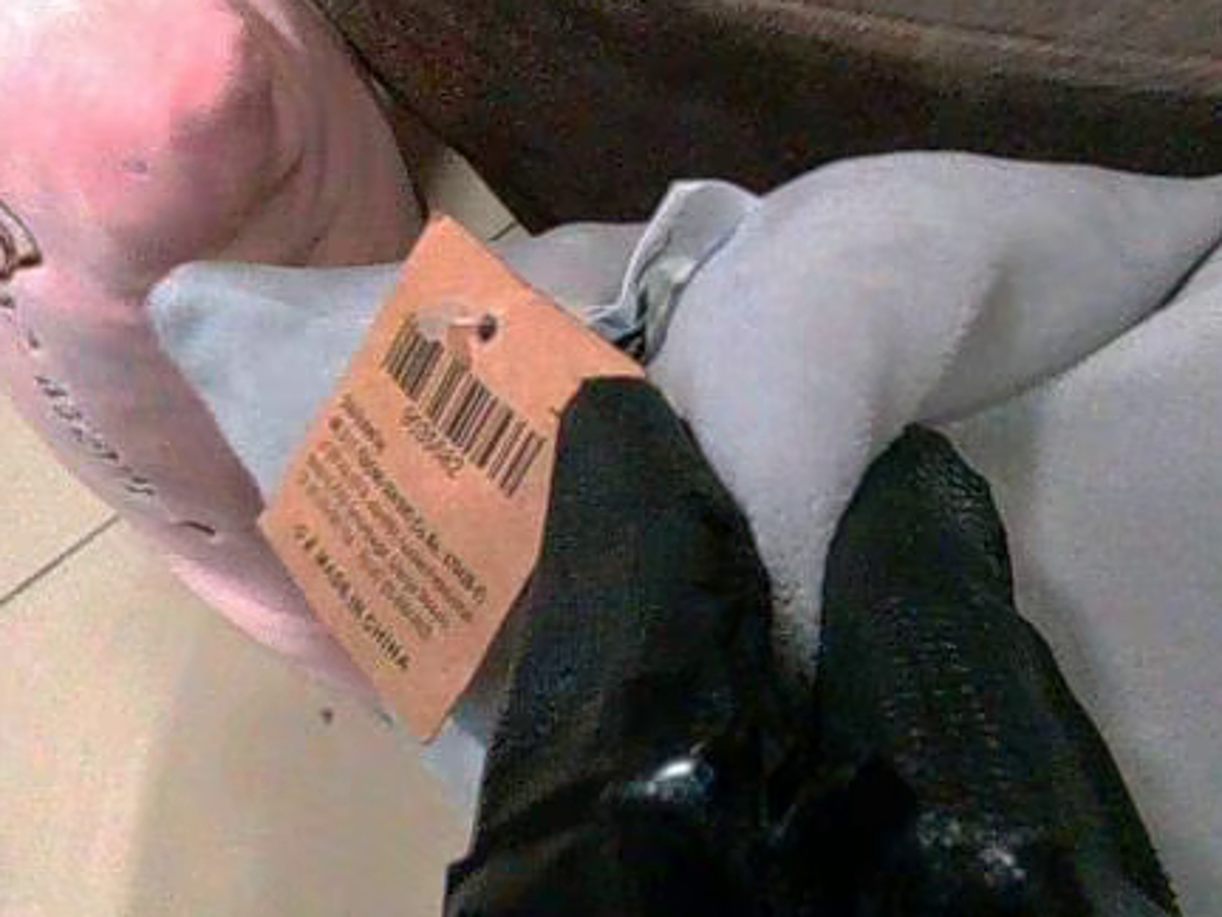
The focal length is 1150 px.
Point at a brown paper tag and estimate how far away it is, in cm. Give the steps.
Position in the image: (428, 462)
Edge pixels: (340, 642), (541, 294)
Apparent span = √((541 − 340)² + (642 − 294)²) = 402 px
Physical span ≈ 4.3 cm
Depth = focal length × physical span ÷ apparent span = 1150 × 4.3 ÷ 402 = 12.3 cm
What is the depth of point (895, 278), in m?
0.093
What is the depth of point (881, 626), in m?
0.066
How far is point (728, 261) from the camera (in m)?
0.102
